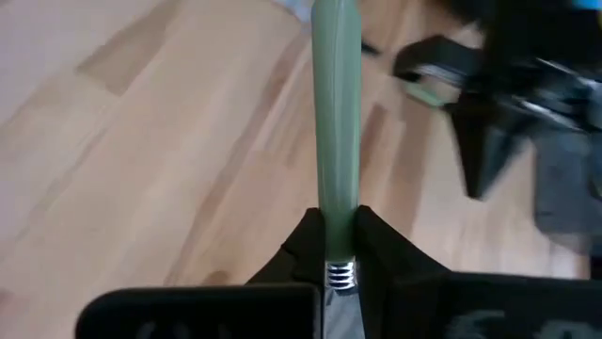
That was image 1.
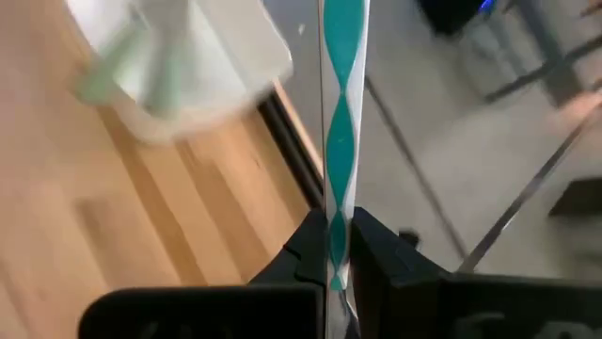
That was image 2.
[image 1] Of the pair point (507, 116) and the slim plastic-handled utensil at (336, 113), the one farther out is point (507, 116).
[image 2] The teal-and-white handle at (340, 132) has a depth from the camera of 8.5 cm.
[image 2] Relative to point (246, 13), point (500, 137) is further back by 223.9 cm.
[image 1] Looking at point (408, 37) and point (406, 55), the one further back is point (408, 37).
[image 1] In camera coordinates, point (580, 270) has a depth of 41.5 cm.
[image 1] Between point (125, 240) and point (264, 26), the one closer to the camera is point (125, 240).
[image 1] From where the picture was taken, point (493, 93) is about 20.6 cm away.
